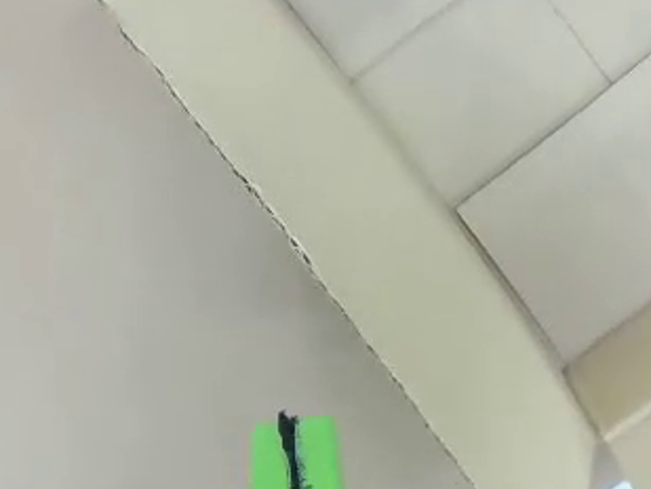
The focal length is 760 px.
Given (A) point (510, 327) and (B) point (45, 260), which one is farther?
(B) point (45, 260)

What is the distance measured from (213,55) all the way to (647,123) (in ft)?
0.92

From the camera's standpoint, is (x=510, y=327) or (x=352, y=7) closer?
(x=510, y=327)

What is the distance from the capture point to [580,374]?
43.7 centimetres

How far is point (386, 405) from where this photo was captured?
1.576 feet

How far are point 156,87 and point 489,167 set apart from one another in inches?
8.15

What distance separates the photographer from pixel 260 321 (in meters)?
0.48

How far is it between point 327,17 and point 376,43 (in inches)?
1.27

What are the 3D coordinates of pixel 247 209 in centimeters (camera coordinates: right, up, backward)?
(-4.7, 2.1, -46.4)

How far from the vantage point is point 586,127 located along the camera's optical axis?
0.43 m

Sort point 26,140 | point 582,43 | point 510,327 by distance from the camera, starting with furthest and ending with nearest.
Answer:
point 26,140 > point 582,43 > point 510,327

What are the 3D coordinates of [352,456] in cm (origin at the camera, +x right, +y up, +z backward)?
(2.0, -13.8, -48.9)

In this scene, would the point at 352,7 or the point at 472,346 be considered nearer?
the point at 472,346

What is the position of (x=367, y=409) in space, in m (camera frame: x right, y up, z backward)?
(0.028, -0.105, -0.482)

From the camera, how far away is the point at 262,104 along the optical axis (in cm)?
28.9

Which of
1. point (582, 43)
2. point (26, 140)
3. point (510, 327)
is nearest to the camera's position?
point (510, 327)

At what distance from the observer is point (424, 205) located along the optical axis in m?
0.38

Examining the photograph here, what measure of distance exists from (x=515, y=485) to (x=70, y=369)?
1.080 ft

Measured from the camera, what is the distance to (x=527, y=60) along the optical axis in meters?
0.43

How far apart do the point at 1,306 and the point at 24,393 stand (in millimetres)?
65

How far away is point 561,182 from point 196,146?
221 millimetres

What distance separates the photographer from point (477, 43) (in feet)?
1.42

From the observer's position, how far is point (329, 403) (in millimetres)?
483
